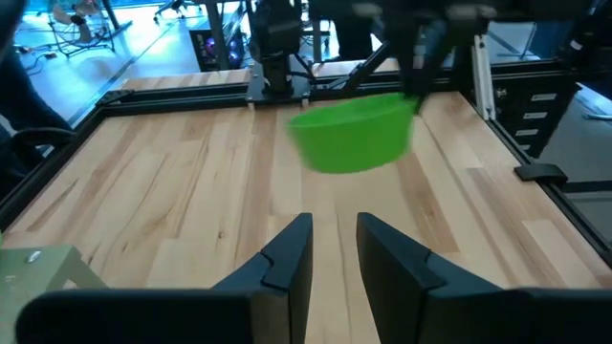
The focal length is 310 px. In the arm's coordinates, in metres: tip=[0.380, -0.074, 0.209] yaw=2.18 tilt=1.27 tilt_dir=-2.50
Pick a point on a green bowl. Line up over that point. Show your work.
Green bowl: at (351, 134)
Going straight down, the gripper lands: below the image
Error right in the image: about 0.017 m
Error up in the image: about 0.121 m
Image right, in the arm's axes = (cos(yaw), sin(yaw)) = (cos(2.18), sin(2.18)) = (-0.572, 0.820)
Image up, in the arm's axes = (-sin(yaw), cos(yaw)) = (-0.820, -0.572)
Move = error right * image right + error up * image up = 0.017 * (-0.572, 0.820) + 0.121 * (-0.820, -0.572) = (-0.109, -0.055) m
New position = tip + move = (0.380, -0.074) + (-0.109, -0.055) = (0.271, -0.129) m
Distance to move = sqrt((-0.109)^2 + (-0.055)^2) = 0.122 m
Lined up before moving (within 0.02 m)? 0.122 >= 0.02, so no
